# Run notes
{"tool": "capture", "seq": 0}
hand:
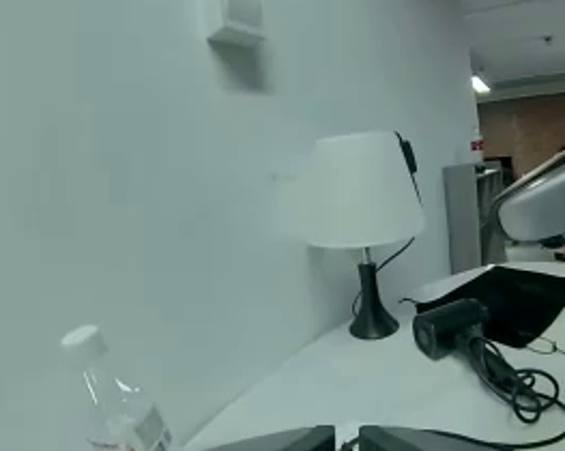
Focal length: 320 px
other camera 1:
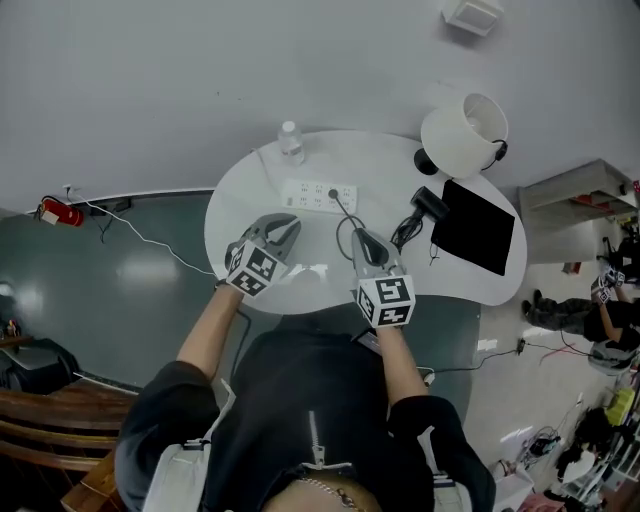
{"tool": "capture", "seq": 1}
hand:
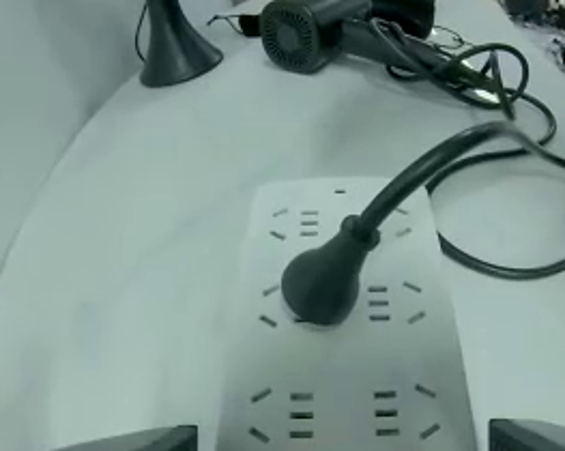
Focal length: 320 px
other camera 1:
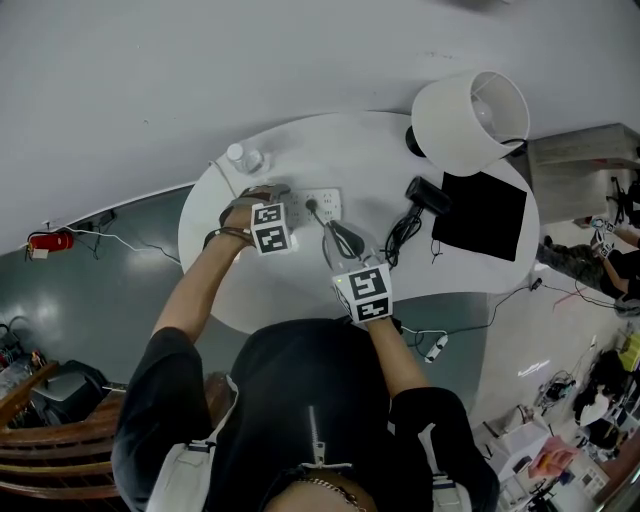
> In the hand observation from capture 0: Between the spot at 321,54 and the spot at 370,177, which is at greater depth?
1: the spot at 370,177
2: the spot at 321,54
2
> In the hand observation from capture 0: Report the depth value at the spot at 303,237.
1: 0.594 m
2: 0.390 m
1
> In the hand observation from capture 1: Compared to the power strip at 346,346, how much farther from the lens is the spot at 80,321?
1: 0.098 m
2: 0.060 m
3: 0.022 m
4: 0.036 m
2
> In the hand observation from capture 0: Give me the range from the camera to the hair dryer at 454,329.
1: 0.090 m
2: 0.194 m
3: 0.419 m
3
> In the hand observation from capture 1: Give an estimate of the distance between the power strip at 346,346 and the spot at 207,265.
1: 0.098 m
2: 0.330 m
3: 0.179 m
1
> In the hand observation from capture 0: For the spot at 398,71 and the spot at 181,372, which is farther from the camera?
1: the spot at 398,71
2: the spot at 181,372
1
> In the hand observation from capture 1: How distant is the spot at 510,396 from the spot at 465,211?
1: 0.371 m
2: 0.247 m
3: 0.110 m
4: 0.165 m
3
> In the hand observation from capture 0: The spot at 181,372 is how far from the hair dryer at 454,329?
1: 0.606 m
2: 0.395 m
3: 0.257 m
2
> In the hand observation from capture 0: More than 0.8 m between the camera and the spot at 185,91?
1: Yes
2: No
2
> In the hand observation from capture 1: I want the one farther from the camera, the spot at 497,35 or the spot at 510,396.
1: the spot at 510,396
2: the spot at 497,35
2
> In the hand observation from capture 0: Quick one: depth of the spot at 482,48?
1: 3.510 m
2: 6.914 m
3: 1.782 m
1
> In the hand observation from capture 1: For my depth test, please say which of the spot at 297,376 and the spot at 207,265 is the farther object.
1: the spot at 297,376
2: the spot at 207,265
2
